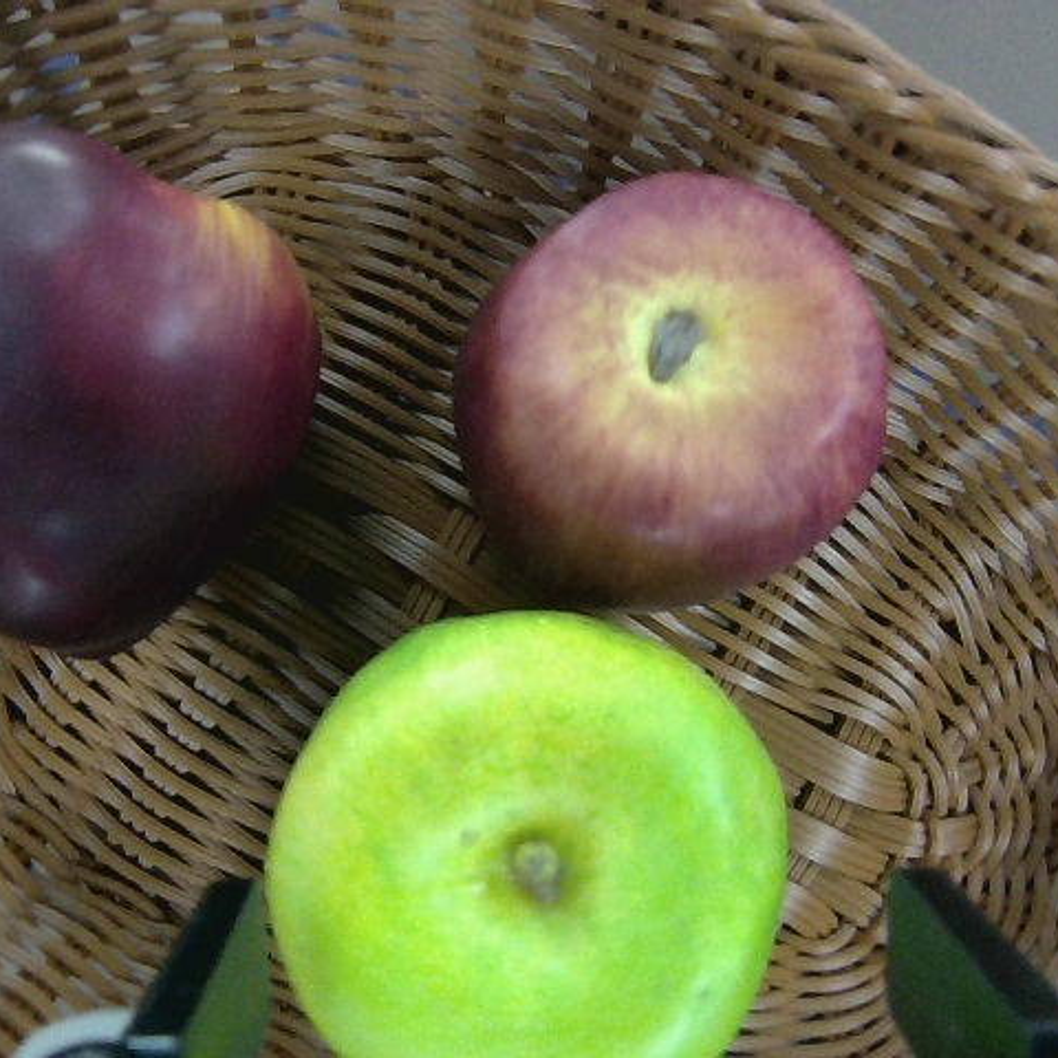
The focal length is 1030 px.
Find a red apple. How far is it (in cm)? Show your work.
Position in the image: (673, 364)
Opposite edges: (465, 473), (873, 310)
Size in pixels = sqrt((873 - 465)^2 + (473 - 310)^2) = 439 px
True size ≈ 6.9 cm
Distance from the camera = focal length * true size / size in pixels = 1030 * 6.9 / 439 = 16.2 cm
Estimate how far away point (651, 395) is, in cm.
15.4
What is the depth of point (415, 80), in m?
0.21
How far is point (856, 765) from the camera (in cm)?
22.8
